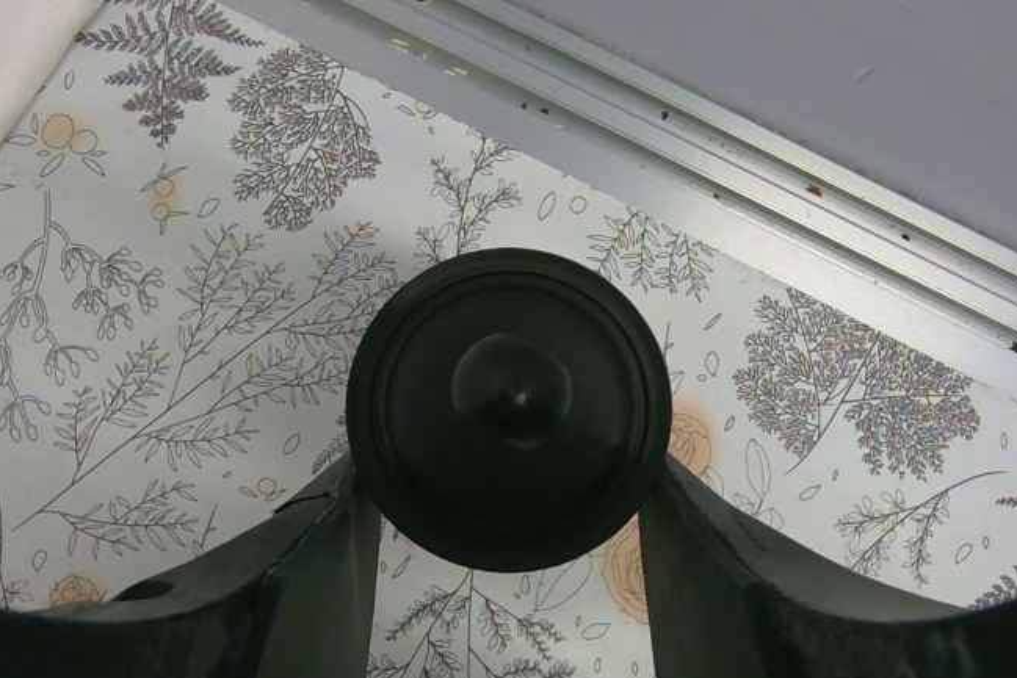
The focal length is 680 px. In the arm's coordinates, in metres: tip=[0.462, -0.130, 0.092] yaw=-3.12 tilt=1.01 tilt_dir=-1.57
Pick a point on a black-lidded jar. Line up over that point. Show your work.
Black-lidded jar: at (510, 398)
Where the gripper would land: (513, 466)
Offset right in the picture ≈ -0.002 m
Offset up in the picture ≈ 0.010 m
Picture right, in the arm's axes = (cos(yaw), sin(yaw)) = (cos(-3.12), sin(-3.12)) = (-1.000, -0.022)
Picture up, in the arm's axes = (-sin(yaw), cos(yaw)) = (0.022, -1.000)
Move = offset right × picture right + offset up × picture up = -0.002 × (-1.000, -0.022) + 0.010 × (0.022, -1.000) = (0.002, -0.010) m
Goal = tip + move = (0.462, -0.130) + (0.002, -0.010) = (0.464, -0.140) m
Length of the move = √(0.002² + (-0.010)²) = 0.010 m
Lined up already (within 0.02 m)? 0.010 < 0.02, so yes
